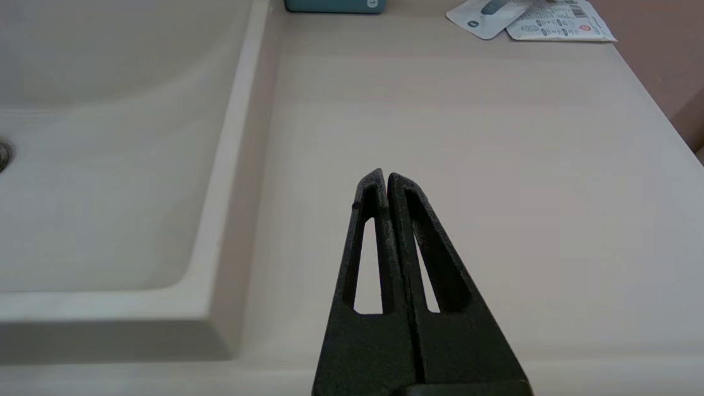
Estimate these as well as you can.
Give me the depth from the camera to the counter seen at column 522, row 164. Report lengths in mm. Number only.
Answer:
335
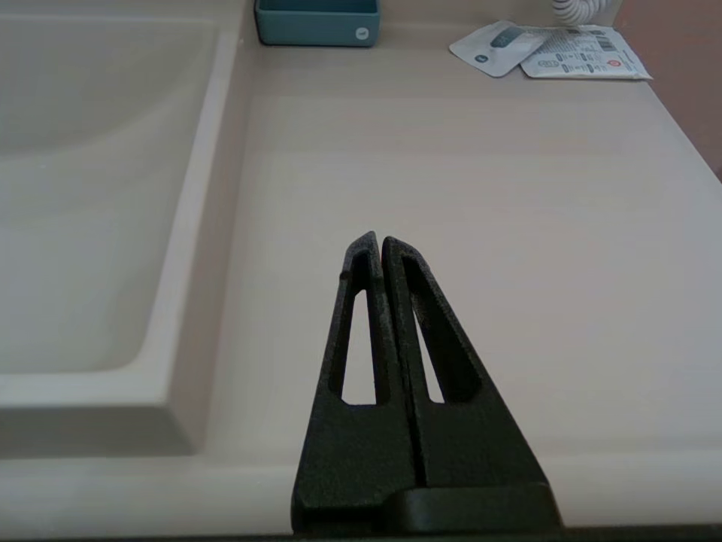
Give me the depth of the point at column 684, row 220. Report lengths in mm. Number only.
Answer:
350
